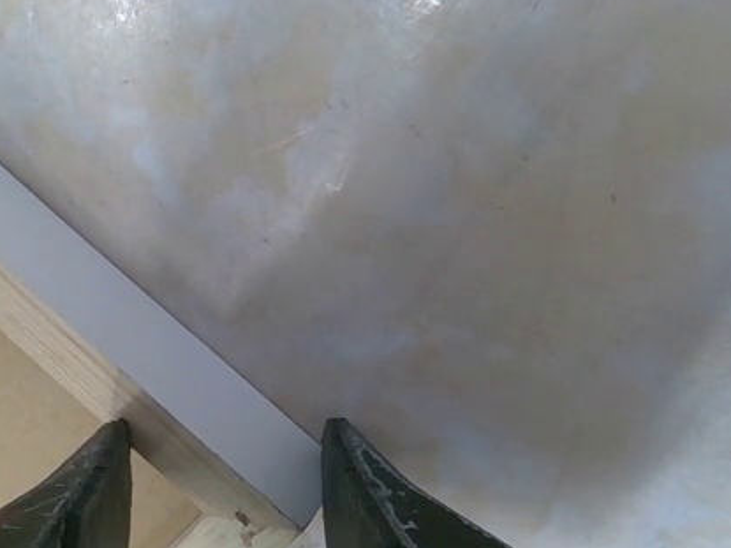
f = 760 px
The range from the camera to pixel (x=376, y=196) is 5.0 inches.
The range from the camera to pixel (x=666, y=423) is 5.0 inches.
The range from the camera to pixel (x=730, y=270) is 4.5 inches.
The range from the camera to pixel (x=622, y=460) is 5.2 inches.
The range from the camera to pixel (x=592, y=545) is 5.6 inches.
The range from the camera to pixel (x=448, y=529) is 3.6 inches.
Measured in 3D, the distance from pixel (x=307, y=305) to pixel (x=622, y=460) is 2.3 inches.
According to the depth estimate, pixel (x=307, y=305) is 5.5 inches from the camera.
